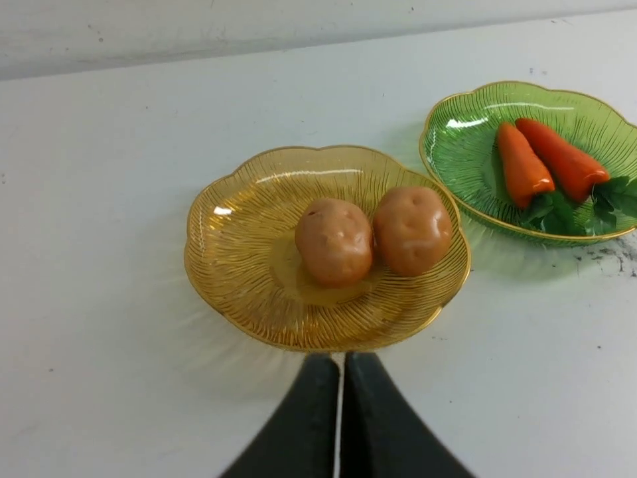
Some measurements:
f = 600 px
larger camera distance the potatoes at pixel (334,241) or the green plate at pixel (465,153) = green plate
